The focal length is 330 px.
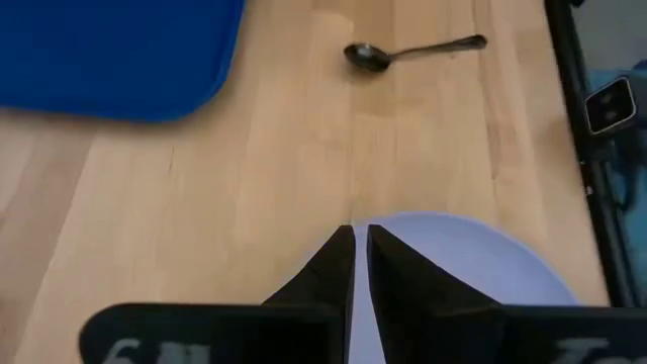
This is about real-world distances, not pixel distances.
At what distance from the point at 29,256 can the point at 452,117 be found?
0.394 meters

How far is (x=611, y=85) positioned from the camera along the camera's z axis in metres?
0.322

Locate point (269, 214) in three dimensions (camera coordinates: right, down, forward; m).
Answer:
(-0.050, 0.026, 0.285)

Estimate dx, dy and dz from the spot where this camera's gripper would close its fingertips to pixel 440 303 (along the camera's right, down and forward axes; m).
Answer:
(0.011, 0.002, -0.050)

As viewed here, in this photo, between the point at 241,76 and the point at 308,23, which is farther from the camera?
the point at 308,23

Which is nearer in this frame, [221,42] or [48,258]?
[48,258]

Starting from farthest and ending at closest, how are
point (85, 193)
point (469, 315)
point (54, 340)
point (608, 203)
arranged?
1. point (608, 203)
2. point (85, 193)
3. point (54, 340)
4. point (469, 315)

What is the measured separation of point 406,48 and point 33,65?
379 millimetres

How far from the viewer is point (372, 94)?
337 mm

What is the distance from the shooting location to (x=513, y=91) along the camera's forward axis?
354 millimetres

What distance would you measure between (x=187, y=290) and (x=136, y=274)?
0.141 ft

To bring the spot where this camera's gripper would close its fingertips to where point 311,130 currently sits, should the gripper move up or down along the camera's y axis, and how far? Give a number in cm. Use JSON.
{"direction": "up", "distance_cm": 7.1}

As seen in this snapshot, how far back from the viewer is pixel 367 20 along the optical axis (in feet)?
1.218

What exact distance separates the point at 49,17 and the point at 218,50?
0.180 metres

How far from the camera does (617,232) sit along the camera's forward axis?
0.302 m

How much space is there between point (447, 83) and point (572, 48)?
0.171m

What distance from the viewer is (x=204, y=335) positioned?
1.42 inches

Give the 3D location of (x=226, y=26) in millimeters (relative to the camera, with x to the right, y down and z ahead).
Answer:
(-106, -169, 346)

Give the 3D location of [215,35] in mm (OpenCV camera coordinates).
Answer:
(-117, -158, 345)

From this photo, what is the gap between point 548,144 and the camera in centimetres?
33.5

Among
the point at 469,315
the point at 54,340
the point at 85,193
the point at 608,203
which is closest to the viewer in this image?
the point at 469,315

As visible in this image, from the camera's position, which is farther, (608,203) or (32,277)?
(608,203)

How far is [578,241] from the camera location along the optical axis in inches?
11.90

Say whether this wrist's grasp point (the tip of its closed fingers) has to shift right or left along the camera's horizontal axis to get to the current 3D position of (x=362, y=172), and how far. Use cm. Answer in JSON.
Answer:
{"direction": "right", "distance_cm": 2.3}

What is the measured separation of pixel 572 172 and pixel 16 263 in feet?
1.649

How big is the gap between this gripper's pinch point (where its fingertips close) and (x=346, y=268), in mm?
35

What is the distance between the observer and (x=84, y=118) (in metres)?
0.302
